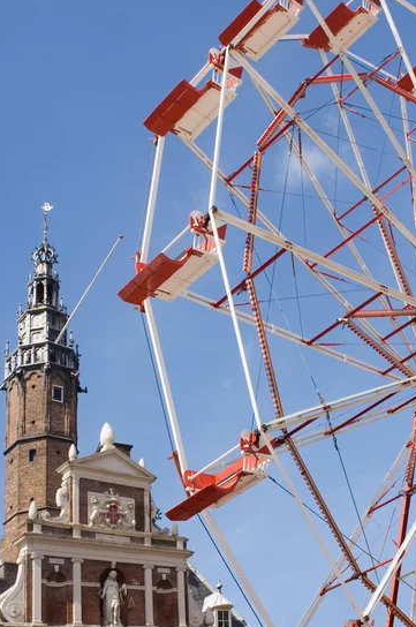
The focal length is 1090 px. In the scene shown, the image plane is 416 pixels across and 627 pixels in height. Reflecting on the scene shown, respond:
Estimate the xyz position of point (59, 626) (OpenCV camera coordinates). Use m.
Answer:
(-6.00, 12.62, 44.20)

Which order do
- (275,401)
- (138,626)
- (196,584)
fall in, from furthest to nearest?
(196,584) → (138,626) → (275,401)

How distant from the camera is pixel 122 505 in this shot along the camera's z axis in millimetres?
48959

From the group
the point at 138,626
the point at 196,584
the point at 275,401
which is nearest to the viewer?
the point at 275,401

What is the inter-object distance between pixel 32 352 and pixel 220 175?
75.7ft

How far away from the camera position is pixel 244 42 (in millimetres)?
35789

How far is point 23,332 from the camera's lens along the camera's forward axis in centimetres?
5906

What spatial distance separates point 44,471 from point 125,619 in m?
10.4

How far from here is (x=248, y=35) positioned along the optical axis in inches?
1408

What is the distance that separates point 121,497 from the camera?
161 feet

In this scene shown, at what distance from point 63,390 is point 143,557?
1208 centimetres

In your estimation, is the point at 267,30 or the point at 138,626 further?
the point at 138,626

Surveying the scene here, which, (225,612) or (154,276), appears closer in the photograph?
(154,276)

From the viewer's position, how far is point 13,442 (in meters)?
56.2

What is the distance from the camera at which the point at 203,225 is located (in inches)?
1295

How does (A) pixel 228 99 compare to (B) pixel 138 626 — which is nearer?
(A) pixel 228 99

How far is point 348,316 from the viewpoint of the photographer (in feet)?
115

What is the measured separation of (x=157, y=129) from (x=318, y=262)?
25.9 feet

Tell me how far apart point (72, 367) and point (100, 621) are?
1599 centimetres

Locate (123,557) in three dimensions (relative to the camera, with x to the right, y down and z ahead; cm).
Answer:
(-367, 1063, 4779)

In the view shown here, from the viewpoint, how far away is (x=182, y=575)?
162 ft

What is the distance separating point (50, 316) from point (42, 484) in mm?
9509

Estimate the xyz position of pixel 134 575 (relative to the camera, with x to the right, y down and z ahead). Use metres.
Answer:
(-3.23, 11.48, 47.98)
